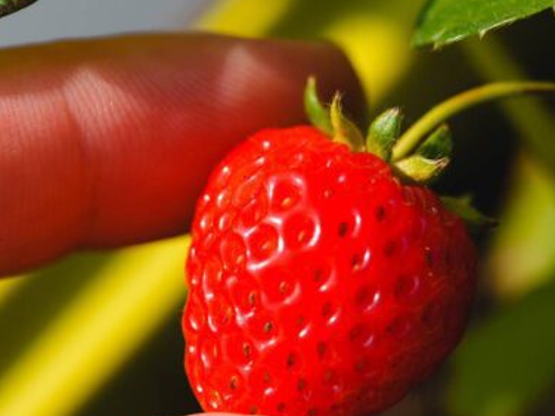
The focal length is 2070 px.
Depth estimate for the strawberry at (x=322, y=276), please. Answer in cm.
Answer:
around 16.8 cm
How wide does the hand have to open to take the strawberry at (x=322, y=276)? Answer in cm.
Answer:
around 2.4 cm
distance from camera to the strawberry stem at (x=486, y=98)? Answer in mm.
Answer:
around 174 mm
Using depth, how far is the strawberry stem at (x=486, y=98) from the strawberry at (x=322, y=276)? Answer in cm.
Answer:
around 2.1 cm
